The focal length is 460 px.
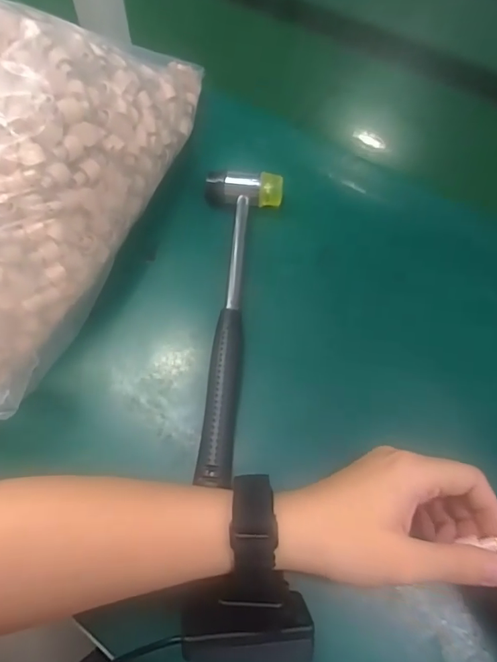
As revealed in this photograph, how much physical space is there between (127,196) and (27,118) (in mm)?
90

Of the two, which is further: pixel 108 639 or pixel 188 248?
pixel 188 248

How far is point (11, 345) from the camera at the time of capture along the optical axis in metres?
0.322

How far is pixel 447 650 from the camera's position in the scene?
297 mm

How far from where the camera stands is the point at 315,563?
0.247 m

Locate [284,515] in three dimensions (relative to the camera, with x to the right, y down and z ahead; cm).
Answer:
(1.9, 10.1, 25.7)

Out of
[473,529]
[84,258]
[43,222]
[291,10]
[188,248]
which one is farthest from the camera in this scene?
[291,10]

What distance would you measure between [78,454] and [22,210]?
0.586 ft

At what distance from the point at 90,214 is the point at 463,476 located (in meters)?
0.294

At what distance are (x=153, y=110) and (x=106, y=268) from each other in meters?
0.142

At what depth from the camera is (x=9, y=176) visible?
0.933 ft

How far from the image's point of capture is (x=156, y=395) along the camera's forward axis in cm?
34.6

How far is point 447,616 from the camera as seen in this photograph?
0.306m

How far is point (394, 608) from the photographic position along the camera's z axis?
1.040ft

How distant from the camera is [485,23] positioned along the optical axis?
77.1cm

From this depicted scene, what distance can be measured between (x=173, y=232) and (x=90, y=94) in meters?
0.129

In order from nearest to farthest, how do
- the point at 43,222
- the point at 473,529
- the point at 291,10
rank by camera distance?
the point at 473,529 → the point at 43,222 → the point at 291,10

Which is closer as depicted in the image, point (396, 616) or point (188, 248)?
point (396, 616)

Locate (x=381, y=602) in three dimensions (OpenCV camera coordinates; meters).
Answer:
(0.089, 0.182, 0.320)

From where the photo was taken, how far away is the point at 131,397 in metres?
0.346

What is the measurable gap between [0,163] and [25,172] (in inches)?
0.60

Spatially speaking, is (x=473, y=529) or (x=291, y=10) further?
(x=291, y=10)

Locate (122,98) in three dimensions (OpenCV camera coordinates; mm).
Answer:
(-100, -184, 349)
